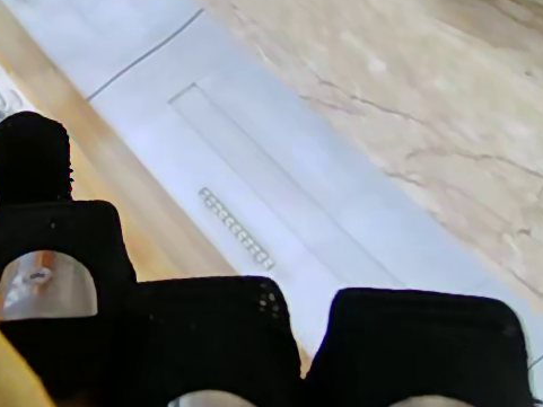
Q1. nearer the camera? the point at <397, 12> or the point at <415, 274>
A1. The point at <397, 12>

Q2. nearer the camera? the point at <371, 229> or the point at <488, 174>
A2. The point at <488, 174>

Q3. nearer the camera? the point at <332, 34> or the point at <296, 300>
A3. The point at <332, 34>

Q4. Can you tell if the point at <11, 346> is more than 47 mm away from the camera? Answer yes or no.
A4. Yes

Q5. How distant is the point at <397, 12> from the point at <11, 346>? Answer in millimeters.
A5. About 253 mm

